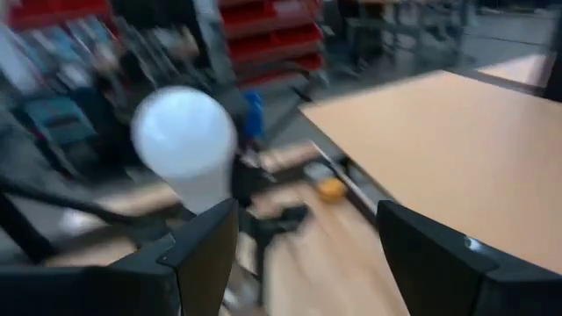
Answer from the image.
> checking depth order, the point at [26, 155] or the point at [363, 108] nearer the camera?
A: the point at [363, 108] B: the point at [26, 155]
A
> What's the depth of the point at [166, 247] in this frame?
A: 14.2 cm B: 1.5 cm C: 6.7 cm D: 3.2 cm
C
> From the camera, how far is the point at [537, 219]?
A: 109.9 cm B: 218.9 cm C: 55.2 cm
C
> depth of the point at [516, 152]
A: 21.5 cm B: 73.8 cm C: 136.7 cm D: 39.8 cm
B
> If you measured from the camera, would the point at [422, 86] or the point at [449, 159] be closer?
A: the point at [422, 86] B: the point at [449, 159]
B
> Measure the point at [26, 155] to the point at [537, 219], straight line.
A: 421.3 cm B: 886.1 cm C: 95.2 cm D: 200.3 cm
A
